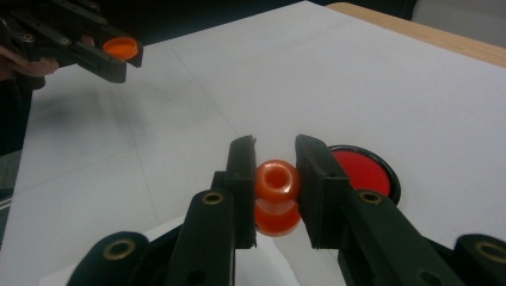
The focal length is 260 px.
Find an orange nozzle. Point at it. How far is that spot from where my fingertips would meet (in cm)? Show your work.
Where the fingertips would meet: at (273, 157), depth ≈ 11.2 cm
Orange nozzle: at (119, 47), depth ≈ 22.4 cm
Forward = object depth − fingertip depth = 22.4 − 11.2 = 11.2 cm
Right of the fingertips ≈ -12.4 cm
Down from the fingertips ≈ -9.0 cm
Total distance = √(forward² + right² + down²) = √(11.2² + (-12.4)² + (-9.0)²) = 19.0 cm
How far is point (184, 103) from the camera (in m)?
0.301
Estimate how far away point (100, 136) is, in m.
0.271
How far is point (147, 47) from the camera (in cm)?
42.8
